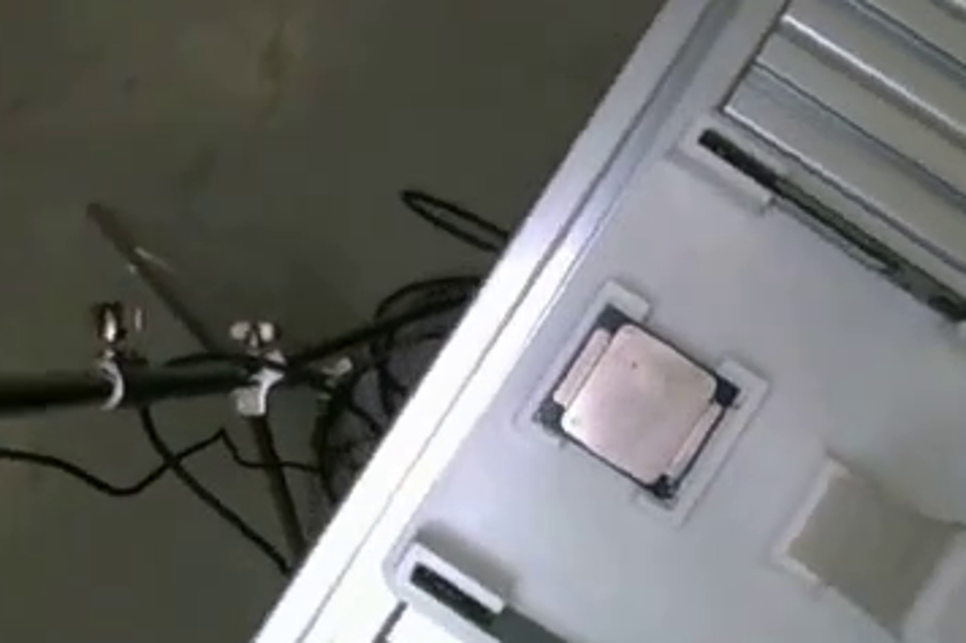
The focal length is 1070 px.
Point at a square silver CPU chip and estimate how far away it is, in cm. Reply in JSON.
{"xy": [630, 402], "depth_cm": 34.9}
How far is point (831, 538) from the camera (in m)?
0.327
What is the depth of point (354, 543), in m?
0.365
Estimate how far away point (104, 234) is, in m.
1.239
